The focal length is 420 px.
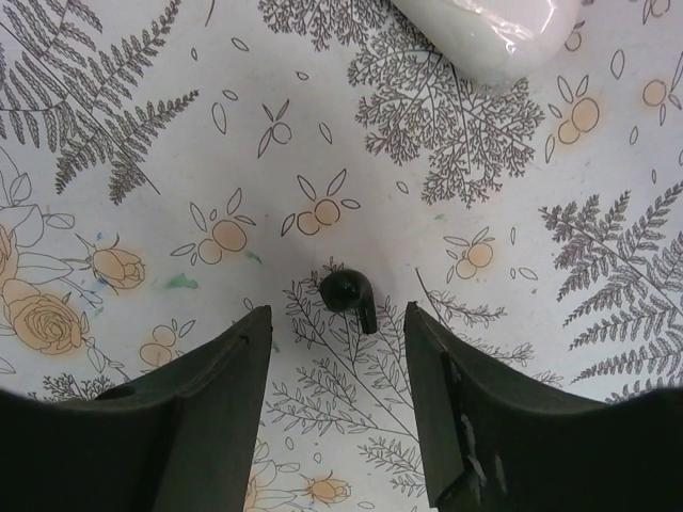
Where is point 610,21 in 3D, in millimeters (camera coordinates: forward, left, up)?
(134, -87, 77)

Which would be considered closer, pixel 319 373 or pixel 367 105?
pixel 367 105

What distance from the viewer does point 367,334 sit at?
16.5cm

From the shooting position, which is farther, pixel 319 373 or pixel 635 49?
pixel 319 373

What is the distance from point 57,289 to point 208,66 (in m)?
0.10

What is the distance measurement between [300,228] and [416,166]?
4.7cm

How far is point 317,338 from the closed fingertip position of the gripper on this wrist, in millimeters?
26

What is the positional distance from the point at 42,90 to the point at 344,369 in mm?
147

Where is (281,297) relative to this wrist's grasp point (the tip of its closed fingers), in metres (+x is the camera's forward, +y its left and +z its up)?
(0.014, 0.022, 0.005)

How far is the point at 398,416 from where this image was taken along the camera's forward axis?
18.7 centimetres

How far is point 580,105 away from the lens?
143 millimetres

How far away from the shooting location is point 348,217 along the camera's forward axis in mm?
153

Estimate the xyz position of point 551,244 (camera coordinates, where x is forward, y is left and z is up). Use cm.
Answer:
(16.1, -8.1, 0.6)

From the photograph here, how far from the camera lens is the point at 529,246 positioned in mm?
161

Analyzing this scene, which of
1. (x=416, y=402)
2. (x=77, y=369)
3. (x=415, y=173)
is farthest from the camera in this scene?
(x=77, y=369)

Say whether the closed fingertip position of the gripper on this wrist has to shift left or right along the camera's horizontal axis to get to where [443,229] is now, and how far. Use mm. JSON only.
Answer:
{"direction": "right", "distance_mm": 39}

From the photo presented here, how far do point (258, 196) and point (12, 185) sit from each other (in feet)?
0.28

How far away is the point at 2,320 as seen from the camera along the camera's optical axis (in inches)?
6.36

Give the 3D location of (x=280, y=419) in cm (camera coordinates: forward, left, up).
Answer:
(18.5, 2.7, -7.0)

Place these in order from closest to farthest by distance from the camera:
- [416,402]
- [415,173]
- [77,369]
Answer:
1. [416,402]
2. [415,173]
3. [77,369]

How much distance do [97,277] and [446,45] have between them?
145 mm

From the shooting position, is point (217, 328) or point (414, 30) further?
point (217, 328)

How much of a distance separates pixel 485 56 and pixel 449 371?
0.289 ft

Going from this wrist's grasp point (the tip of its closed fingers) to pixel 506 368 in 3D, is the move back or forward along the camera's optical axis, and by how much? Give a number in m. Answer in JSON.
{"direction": "back", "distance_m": 0.059}

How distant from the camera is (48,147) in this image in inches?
5.50

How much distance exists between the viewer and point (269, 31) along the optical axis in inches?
5.14

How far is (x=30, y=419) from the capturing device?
39mm
